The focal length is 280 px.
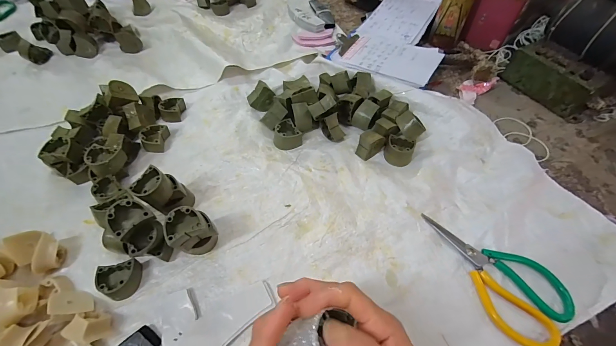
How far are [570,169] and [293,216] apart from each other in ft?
1.531

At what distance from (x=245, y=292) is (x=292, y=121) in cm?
28.7

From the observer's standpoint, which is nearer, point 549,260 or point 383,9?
point 549,260

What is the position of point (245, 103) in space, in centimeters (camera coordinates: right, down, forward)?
(-12.4, -13.8, 55.0)

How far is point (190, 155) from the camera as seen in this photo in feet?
1.573

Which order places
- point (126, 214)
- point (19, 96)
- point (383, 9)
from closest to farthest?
1. point (126, 214)
2. point (19, 96)
3. point (383, 9)

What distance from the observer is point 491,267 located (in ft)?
1.197

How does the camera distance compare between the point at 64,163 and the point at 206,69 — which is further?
the point at 206,69

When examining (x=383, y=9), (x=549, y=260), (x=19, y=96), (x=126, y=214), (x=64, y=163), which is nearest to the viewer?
(x=126, y=214)

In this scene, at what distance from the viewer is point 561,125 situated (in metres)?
0.515

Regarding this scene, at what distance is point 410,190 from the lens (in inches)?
16.87

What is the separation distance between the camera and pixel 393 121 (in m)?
0.477

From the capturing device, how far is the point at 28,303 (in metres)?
0.325

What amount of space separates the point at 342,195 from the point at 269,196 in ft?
0.378

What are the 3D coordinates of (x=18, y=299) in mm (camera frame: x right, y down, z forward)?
(-327, 143, 314)

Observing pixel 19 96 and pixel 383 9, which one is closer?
pixel 19 96

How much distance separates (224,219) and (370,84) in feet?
1.199

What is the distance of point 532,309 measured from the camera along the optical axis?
0.331 m

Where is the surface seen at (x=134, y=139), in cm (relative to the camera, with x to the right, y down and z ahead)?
(-30.0, -5.9, 48.2)

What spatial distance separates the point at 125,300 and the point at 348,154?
1.255ft

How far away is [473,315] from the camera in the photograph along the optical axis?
1.104ft

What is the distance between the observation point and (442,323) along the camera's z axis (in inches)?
13.08

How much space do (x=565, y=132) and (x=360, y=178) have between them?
1.300 feet
